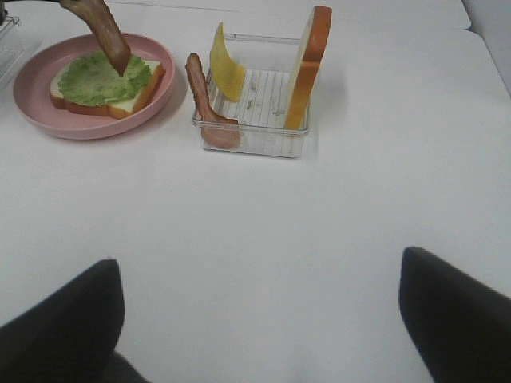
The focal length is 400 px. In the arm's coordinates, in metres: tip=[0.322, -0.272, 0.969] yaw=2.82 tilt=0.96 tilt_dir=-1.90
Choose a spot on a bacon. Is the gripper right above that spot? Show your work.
Bacon: pixel (226, 139)
Going straight down, the gripper lands: below the picture
Offset right in the picture ≈ -0.023 m
Offset up in the picture ≈ 0.256 m
Picture right, in the arm's axes = (cos(yaw), sin(yaw)) = (cos(2.82), sin(2.82)) = (-0.949, 0.316)
Picture up, in the arm's axes = (-sin(yaw), cos(yaw)) = (-0.316, -0.949)
Move = offset right × picture right + offset up × picture up = -0.023 × (-0.949, 0.316) + 0.256 × (-0.316, -0.949) = (-0.059, -0.250) m
Target = tip + move = (0.322, -0.272) + (-0.059, -0.250) = (0.263, -0.522) m
Length of the move = √((-0.059)² + (-0.250)²) = 0.257 m
Lined up (within 0.02 m)? 0.257 ≥ 0.02, so no
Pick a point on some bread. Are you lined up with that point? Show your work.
Bread: pixel (313, 43)
Going straight down, the gripper lands: below the picture
Offset right in the picture ≈ 0.068 m
Offset up in the picture ≈ 0.305 m
Picture right, in the arm's axes = (cos(yaw), sin(yaw)) = (cos(2.82), sin(2.82)) = (-0.949, 0.316)
Picture up, in the arm's axes = (-sin(yaw), cos(yaw)) = (-0.316, -0.949)
Move = offset right × picture right + offset up × picture up = 0.068 × (-0.949, 0.316) + 0.305 × (-0.316, -0.949) = (-0.161, -0.268) m
Target = tip + move = (0.322, -0.272) + (-0.161, -0.268) = (0.161, -0.540) m
Length of the move = √((-0.161)² + (-0.268)²) = 0.313 m
Lined up (within 0.02 m)? 0.313 ≥ 0.02, so no
